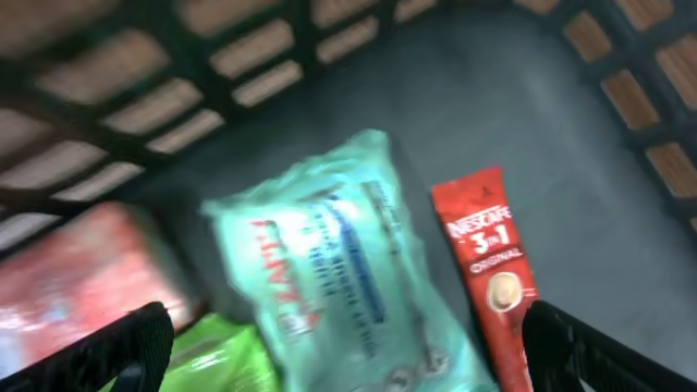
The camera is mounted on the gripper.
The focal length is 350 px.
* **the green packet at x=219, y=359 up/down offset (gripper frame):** down by 4 cm
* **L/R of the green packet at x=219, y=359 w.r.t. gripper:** left
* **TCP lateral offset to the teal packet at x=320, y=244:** left by 1 cm
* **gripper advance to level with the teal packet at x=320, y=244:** 4 cm
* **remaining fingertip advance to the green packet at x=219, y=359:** 2 cm
